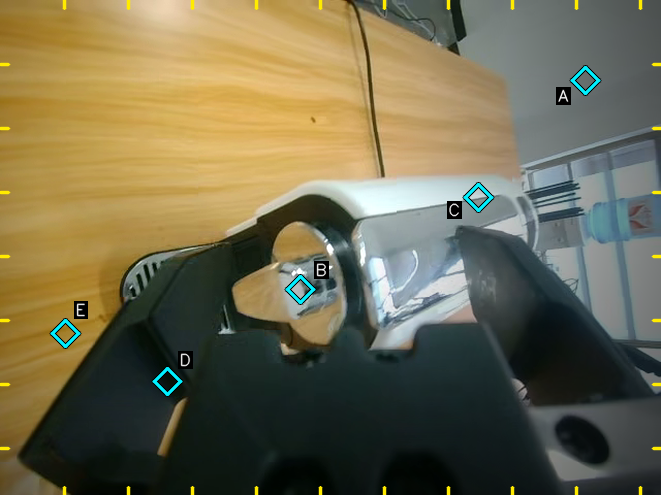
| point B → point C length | 14 cm |
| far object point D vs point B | point B |
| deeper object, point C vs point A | point A |
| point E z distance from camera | 22 cm |
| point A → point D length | 268 cm |
